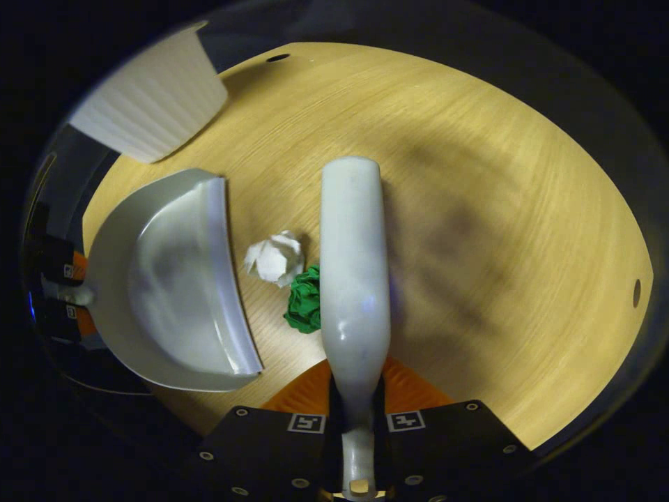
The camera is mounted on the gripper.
The estimated depth of the point at <281, 206> from the camera is 7.5 inches.
From where the picture was taken, the point at <409, 106> is about 7.8 inches away.
Ranking the point at <203, 140> and the point at <231, 346> by depth, the farther comes out as the point at <203, 140>.
